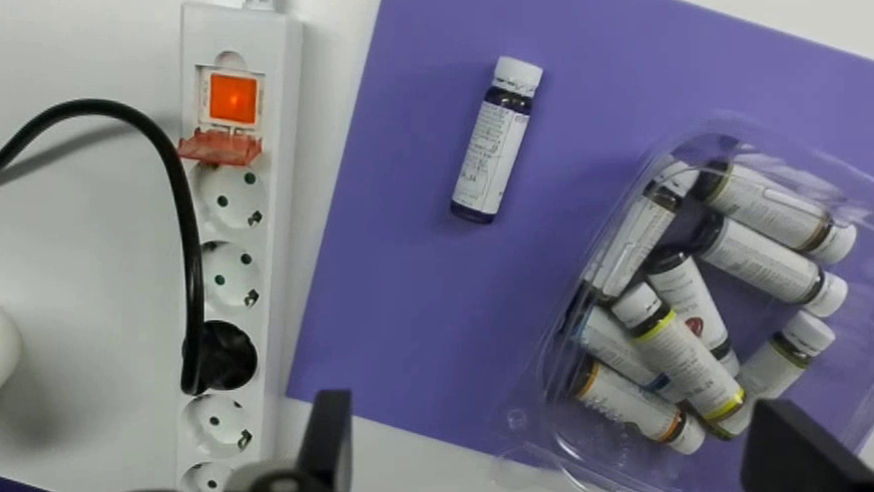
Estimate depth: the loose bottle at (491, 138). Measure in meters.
0.35m.
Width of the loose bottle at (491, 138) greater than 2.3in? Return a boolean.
False
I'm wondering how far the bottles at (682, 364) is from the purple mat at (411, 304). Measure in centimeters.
15cm.
